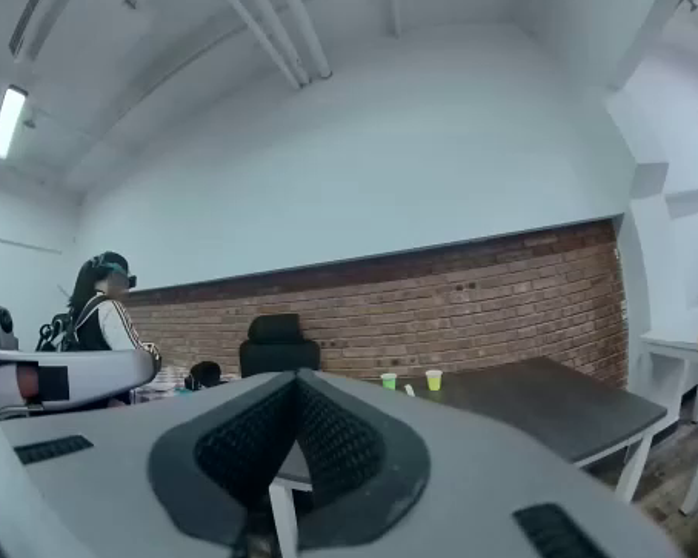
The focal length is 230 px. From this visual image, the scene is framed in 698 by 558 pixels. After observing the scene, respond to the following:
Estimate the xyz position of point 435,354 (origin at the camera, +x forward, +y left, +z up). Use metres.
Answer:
(1.179, -0.448, -0.383)

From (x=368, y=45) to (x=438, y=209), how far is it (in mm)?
1388

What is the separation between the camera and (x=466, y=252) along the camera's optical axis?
1196mm

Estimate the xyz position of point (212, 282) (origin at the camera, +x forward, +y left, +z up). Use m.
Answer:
(1.362, 0.892, -0.035)

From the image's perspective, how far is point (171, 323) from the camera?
1500 millimetres

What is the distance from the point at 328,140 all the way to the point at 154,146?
75.51 inches

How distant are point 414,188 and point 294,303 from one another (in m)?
0.914

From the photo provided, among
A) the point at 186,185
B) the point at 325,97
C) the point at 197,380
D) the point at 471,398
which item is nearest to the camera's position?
the point at 471,398

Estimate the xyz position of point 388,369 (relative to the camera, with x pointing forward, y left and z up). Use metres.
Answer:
(1.213, -0.214, -0.474)

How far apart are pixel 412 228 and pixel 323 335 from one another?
73.9cm

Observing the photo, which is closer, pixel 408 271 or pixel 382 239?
pixel 382 239

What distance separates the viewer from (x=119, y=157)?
65.08 inches

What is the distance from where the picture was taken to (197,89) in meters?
1.320

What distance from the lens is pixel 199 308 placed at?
1.457m

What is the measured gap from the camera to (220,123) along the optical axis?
1423 millimetres

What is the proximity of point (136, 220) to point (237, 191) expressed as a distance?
4.061ft

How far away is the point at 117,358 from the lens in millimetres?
96

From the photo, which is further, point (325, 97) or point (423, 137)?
point (325, 97)

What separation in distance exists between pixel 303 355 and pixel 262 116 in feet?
5.368

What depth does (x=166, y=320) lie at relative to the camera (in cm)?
150.9

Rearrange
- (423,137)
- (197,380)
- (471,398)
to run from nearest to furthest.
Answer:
(471,398) < (197,380) < (423,137)

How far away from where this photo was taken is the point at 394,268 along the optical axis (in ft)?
4.117

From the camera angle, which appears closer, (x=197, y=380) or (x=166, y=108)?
(x=197, y=380)
